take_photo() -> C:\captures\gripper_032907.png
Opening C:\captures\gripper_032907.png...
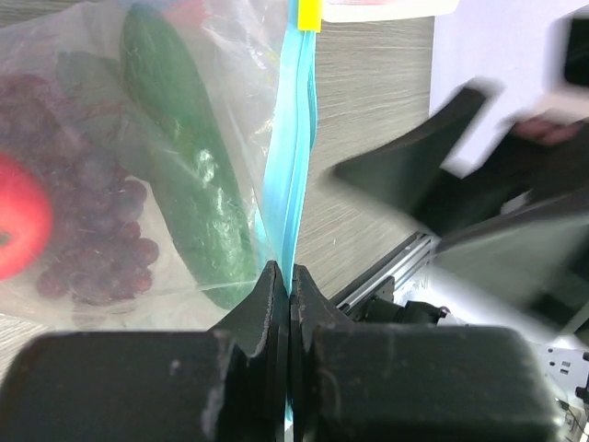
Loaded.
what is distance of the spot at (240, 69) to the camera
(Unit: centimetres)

approximately 33.3cm

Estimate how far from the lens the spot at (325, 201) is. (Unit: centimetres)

approximately 52.7cm

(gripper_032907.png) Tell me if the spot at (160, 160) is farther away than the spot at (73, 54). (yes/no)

yes

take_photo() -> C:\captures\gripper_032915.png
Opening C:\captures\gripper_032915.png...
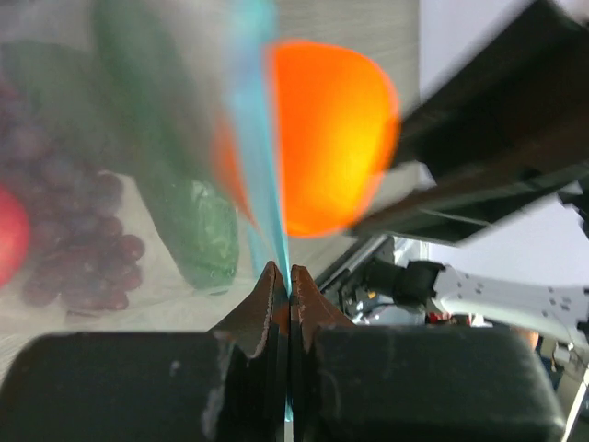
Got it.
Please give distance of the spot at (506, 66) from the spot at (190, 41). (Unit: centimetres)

approximately 25.3cm

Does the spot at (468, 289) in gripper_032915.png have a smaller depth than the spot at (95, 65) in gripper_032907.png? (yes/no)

no

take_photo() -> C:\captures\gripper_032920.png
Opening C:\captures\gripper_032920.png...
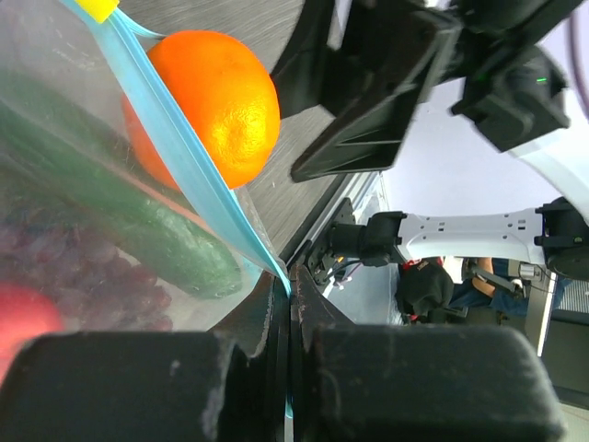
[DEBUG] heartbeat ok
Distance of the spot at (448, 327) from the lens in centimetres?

approximately 3.5cm

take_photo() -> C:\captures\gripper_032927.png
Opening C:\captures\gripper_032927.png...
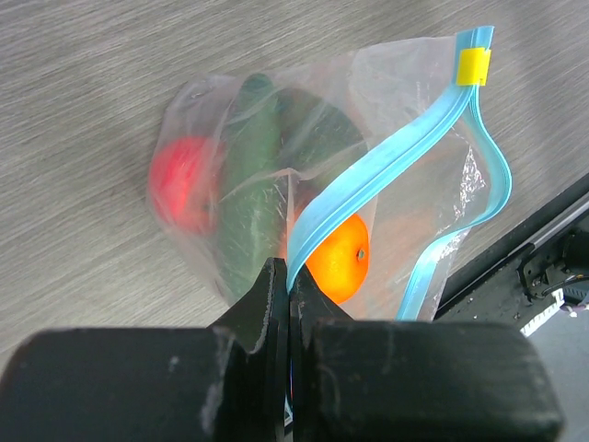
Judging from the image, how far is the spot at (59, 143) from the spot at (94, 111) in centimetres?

approximately 3.7cm

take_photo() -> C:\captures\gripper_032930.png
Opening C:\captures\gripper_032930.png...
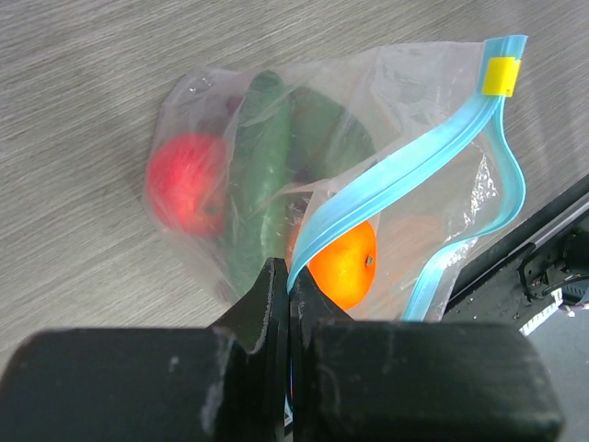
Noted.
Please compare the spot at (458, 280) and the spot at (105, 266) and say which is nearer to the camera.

the spot at (105, 266)

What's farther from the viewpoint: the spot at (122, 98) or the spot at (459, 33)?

the spot at (459, 33)

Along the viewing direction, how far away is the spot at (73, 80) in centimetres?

approximately 26.5cm

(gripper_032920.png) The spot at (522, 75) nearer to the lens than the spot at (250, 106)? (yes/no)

no

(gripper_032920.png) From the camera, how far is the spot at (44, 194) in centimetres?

approximately 26.0cm

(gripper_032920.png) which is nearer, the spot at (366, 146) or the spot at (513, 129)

the spot at (366, 146)

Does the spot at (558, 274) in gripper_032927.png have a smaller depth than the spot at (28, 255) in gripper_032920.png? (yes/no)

no

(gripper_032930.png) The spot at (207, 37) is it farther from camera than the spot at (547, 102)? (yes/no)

no

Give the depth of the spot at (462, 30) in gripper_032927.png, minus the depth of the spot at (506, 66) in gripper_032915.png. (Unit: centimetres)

25.0cm

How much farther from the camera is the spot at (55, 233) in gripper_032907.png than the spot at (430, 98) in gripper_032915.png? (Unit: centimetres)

9.9cm

